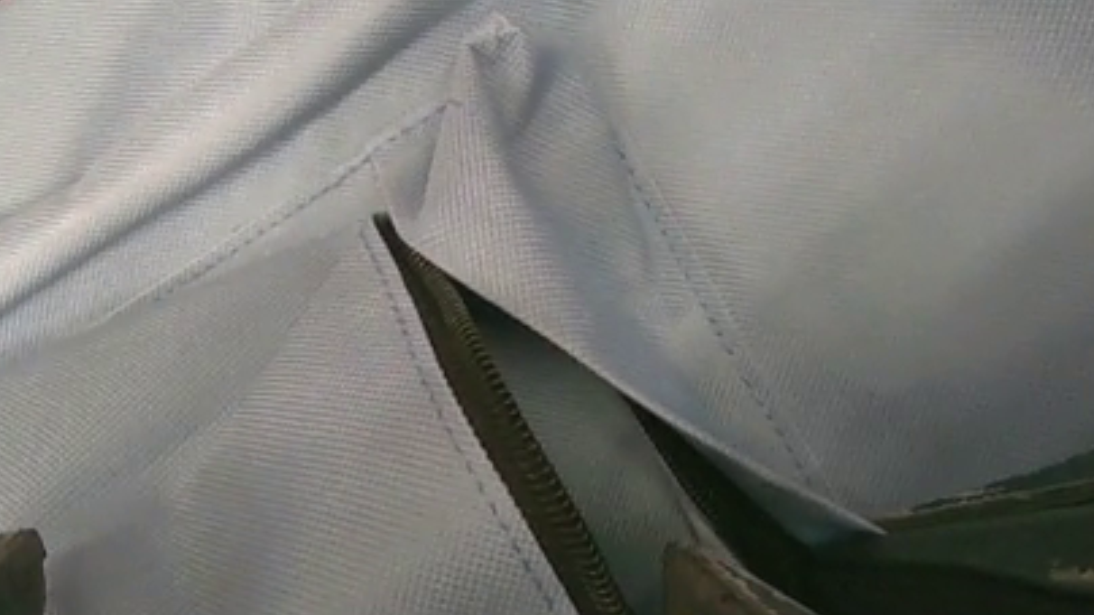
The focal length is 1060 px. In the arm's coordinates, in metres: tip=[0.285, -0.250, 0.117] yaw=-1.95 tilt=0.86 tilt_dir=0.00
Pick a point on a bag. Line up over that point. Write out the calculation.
Bag: pixel (440, 161)
Going straight down, the gripper lands at: (362, 555)
Gap right in the image ~ 0.003 m
Gap up in the image ~ 0.059 m
Image right, in the arm's axes = (cos(yaw), sin(yaw)) = (cos(-1.95), sin(-1.95)) = (-0.370, -0.929)
Image up, in the arm's axes = (-sin(yaw), cos(yaw)) = (0.929, -0.370)
Move = gap right * image right + gap up * image up = 0.003 * (-0.370, -0.929) + 0.059 * (0.929, -0.370) = (0.054, -0.025) m
New position = tip + move = (0.285, -0.250) + (0.054, -0.025) = (0.339, -0.275) m
Distance to move = sqrt(0.054**2 + (-0.025)**2) = 0.060 m
Lined up already (within 0.02 m)? 0.060 >= 0.02, so no
